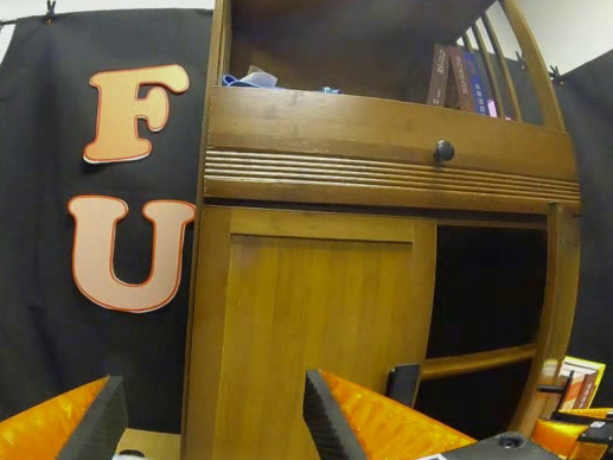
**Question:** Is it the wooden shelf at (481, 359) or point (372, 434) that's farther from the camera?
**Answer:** It's the wooden shelf at (481, 359).

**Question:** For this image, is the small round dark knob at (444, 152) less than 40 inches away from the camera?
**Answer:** yes

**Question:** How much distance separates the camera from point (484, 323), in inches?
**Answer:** It's 24.8 inches away.

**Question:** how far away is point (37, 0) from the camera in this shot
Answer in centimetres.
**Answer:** About 96.3 centimetres.

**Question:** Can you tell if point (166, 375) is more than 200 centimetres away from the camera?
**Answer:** no

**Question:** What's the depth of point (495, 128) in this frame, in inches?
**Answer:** About 18.0 inches from the camera.

